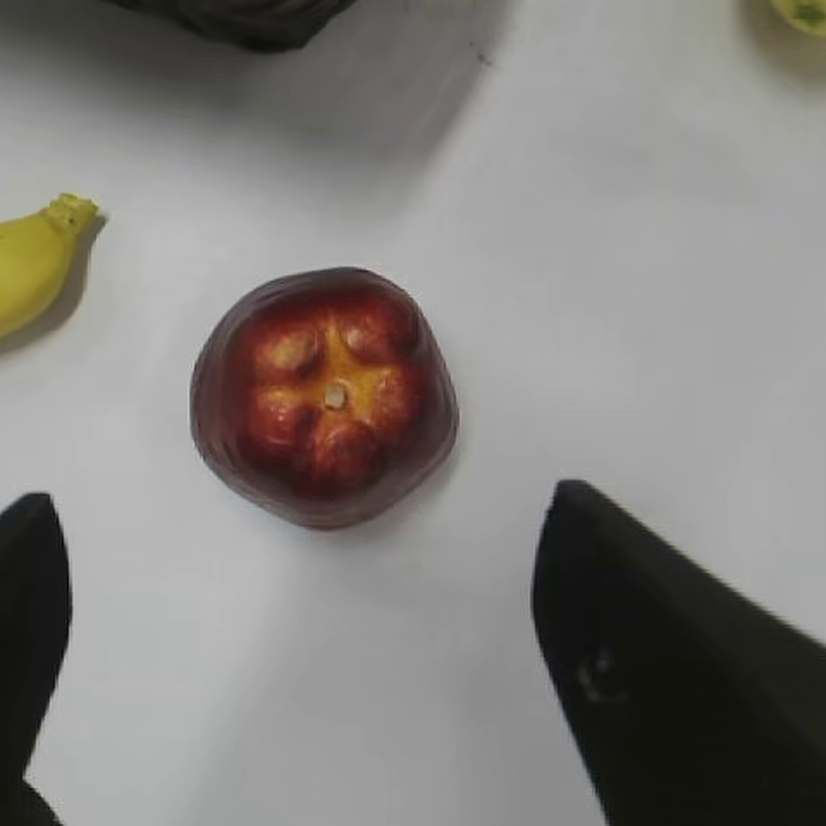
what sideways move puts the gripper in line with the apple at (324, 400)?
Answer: 0.5cm right
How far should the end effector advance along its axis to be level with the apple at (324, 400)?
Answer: 6.2cm
